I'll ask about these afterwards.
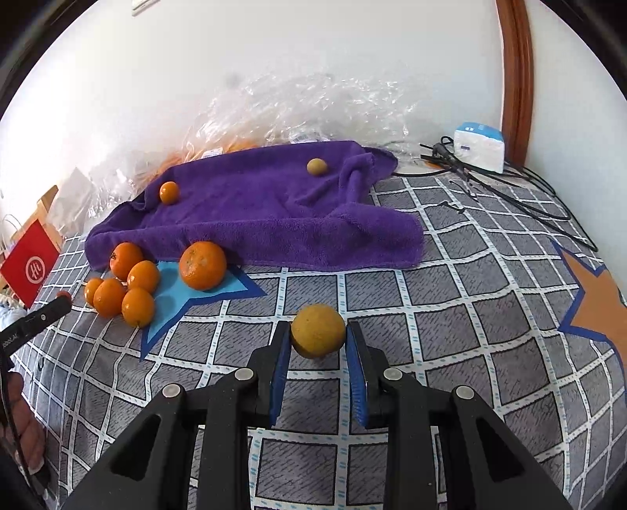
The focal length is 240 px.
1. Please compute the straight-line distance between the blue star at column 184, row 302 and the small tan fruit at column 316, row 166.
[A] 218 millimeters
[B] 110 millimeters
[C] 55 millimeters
A
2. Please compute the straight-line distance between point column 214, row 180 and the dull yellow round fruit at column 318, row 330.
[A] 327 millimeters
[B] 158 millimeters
A
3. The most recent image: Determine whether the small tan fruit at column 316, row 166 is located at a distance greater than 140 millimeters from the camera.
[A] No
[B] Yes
B
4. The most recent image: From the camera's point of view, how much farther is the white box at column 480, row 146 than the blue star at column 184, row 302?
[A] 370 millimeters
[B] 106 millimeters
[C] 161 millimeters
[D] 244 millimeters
B
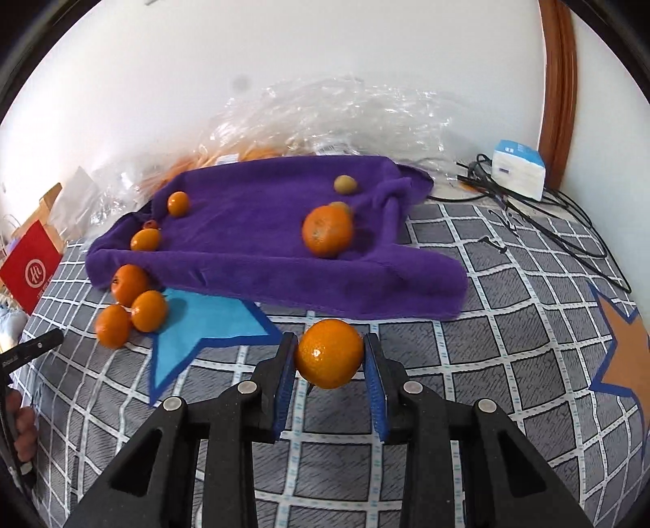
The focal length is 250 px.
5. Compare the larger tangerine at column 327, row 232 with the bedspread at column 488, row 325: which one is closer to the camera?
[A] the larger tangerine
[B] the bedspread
B
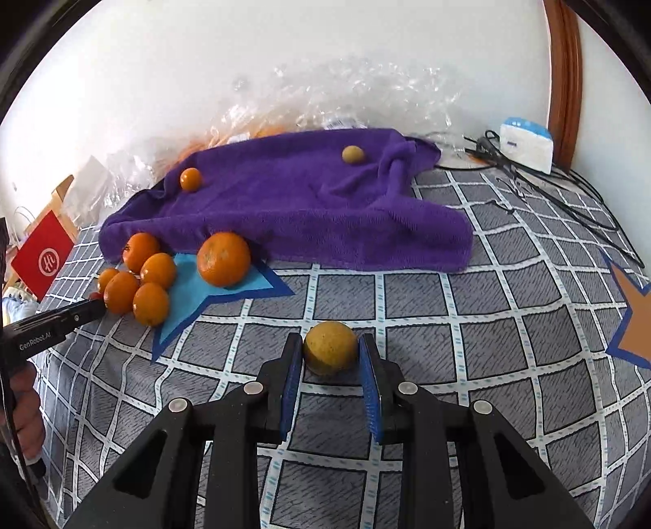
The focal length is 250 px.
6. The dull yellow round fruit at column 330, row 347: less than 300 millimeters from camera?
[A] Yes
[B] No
A
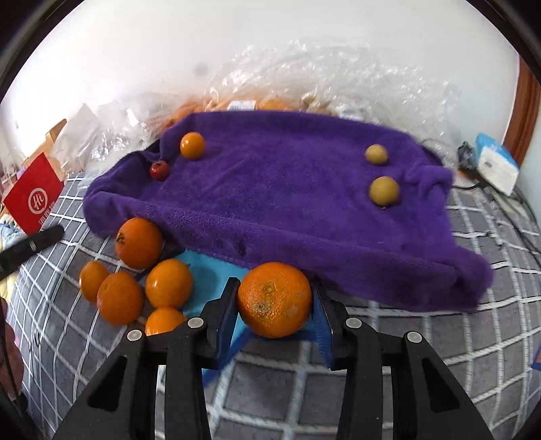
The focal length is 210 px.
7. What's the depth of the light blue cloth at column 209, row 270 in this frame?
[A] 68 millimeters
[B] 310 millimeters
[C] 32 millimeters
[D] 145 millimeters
D
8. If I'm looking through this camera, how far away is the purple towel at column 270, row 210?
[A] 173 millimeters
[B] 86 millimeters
A
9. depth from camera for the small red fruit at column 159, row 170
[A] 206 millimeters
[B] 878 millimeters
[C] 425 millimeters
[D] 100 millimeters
A
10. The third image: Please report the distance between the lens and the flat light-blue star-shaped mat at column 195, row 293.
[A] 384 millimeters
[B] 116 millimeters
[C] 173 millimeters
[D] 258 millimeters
C
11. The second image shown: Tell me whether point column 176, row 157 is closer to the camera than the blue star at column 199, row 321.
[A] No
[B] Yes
A
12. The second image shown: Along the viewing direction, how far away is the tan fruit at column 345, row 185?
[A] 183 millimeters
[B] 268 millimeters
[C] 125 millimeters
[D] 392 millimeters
B
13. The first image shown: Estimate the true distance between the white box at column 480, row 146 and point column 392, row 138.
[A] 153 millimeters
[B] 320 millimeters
A
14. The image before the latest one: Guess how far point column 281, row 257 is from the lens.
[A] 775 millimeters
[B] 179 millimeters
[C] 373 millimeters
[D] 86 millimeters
B
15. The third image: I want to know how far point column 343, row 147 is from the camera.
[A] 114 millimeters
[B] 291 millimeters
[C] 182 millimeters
B
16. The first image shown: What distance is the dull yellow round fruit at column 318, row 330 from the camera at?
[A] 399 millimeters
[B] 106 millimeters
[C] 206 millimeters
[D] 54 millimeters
B
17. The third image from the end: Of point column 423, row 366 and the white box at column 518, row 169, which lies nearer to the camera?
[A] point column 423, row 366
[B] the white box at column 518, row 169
A
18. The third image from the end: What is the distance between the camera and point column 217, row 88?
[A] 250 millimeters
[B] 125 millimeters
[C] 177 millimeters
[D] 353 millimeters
D
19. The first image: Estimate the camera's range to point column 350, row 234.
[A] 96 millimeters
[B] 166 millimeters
B
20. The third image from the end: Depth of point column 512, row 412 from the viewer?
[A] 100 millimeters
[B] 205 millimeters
A
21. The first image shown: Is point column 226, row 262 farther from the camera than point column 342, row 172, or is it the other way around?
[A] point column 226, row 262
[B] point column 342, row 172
B
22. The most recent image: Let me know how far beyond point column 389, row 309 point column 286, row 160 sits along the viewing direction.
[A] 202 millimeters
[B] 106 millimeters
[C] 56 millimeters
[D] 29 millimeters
B
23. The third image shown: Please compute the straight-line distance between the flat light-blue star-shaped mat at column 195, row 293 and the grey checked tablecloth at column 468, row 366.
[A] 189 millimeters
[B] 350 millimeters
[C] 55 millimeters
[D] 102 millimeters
A
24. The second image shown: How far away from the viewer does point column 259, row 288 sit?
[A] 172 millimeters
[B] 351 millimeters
A
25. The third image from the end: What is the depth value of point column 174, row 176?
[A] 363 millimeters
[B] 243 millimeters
A
